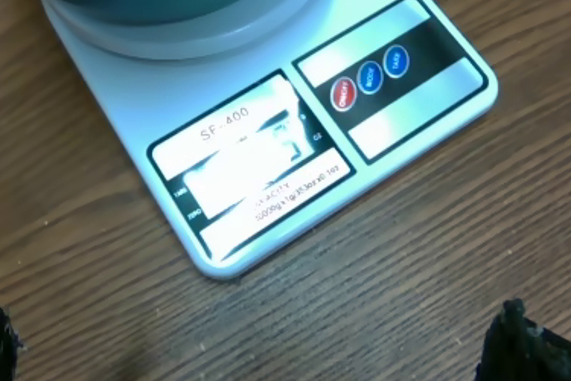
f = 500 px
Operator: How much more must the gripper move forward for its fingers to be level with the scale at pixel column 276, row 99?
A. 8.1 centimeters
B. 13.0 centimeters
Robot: B.
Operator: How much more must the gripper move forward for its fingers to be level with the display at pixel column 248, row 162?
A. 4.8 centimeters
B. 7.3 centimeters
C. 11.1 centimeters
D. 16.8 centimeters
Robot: C.
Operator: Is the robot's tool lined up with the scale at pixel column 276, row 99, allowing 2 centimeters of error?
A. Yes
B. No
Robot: A.
